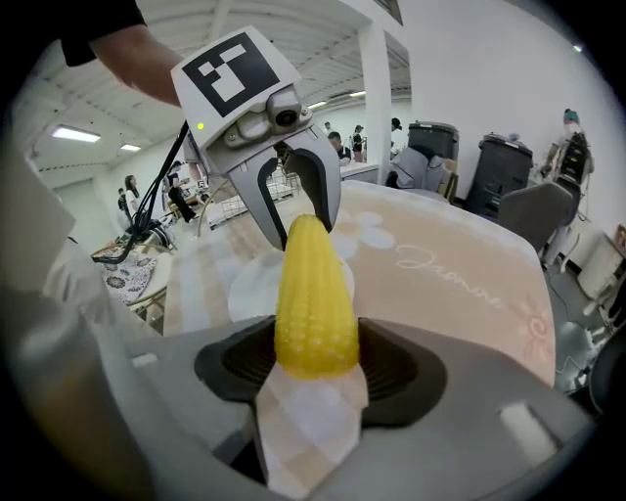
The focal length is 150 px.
I'd like the distance from the camera to point (276, 218). Measure in centimetres. Digits only.
Answer: 15
Which object, point (310, 354) or point (305, 297), has more distance to the camera?
Answer: point (305, 297)
Report the depth value at point (348, 219). Measure in centimetres. Digits only.
Answer: 30
Is point (418, 290) more in the foreground than point (262, 127)? Return a boolean.
Answer: false
Find the distance between point (365, 170) and the camera. Measure in centimetres. Digits only.
Answer: 157
Estimate the distance that separates point (365, 170) and point (276, 218). Measure in centimetres. Digits only.
Answer: 176
